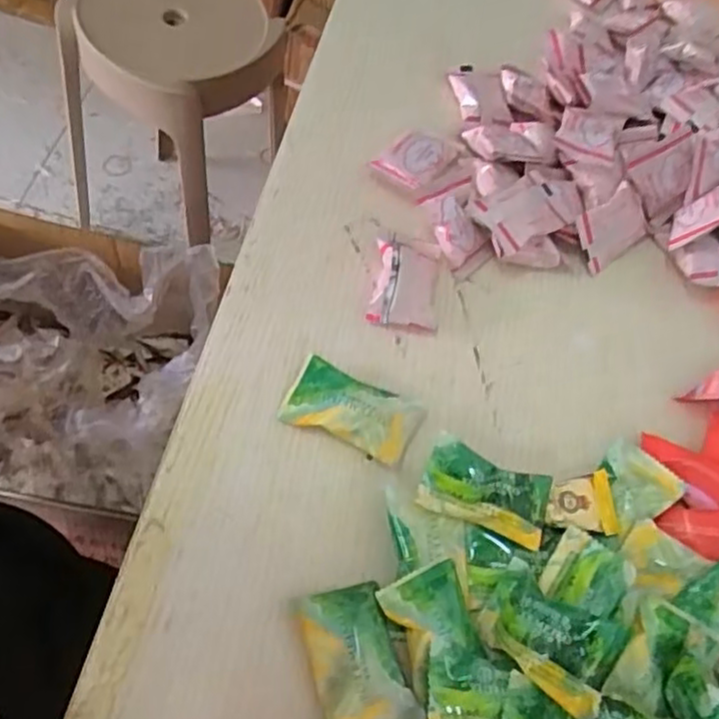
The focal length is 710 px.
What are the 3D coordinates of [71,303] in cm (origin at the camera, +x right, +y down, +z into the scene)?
(-26.1, -5.0, 64.0)

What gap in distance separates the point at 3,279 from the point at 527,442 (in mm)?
472

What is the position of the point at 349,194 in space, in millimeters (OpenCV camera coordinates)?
(-6, -106, 453)

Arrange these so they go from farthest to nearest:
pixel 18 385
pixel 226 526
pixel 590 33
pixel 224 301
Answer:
pixel 18 385 → pixel 590 33 → pixel 224 301 → pixel 226 526

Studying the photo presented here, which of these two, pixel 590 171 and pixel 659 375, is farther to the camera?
pixel 590 171

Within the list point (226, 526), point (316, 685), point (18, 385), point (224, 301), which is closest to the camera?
point (316, 685)

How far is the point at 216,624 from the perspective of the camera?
31.3cm

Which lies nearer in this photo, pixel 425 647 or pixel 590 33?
pixel 425 647

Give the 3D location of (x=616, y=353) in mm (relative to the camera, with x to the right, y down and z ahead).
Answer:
(154, -3, 423)

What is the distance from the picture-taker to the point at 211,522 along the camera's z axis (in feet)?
1.094

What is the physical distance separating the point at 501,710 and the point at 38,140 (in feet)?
4.668

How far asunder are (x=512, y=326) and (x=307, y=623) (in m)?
0.214

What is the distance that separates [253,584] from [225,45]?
933mm

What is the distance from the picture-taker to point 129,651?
0.991ft

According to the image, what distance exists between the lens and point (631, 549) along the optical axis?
13.71 inches

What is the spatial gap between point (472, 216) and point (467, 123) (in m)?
0.096

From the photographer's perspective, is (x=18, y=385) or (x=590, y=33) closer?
(x=590, y=33)

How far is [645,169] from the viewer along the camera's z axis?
45.5 cm

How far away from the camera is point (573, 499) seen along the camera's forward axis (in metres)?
0.355

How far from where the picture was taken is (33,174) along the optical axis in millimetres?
1361

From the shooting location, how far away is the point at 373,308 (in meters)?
0.403

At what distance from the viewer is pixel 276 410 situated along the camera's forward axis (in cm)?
36.7

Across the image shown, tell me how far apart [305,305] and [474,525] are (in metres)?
0.153
